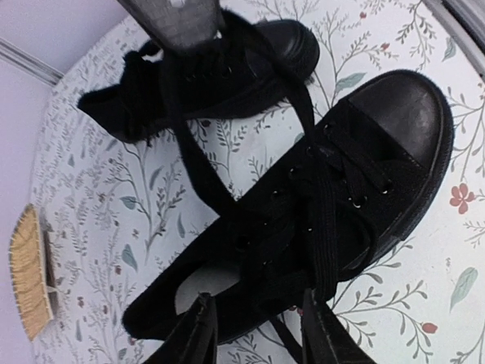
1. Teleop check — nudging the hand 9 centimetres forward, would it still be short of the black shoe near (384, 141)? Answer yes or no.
No
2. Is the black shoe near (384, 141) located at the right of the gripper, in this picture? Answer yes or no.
Yes
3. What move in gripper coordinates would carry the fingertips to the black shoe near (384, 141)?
Right: 6.7 centimetres, up: 3.8 centimetres and forward: 6.9 centimetres
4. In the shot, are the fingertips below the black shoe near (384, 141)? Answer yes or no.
Yes
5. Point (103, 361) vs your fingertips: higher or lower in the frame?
Lower
